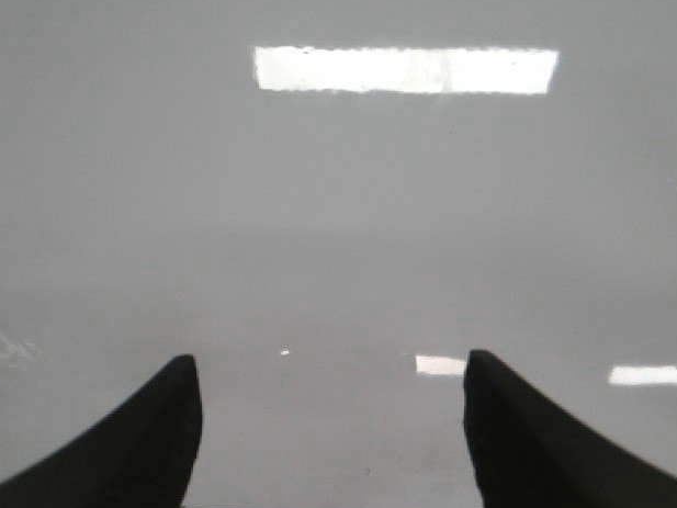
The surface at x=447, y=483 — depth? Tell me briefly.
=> The surface at x=447, y=483 sits about 31.2 centimeters away.
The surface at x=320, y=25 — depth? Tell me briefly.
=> The surface at x=320, y=25 sits about 32.6 centimeters away.
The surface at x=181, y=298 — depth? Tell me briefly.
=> The surface at x=181, y=298 sits about 31.9 centimeters away.
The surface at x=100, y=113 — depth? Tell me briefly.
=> The surface at x=100, y=113 sits about 32.5 centimeters away.
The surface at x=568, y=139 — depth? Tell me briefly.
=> The surface at x=568, y=139 sits about 32.1 centimeters away.
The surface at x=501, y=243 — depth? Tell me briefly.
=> The surface at x=501, y=243 sits about 31.8 centimeters away.
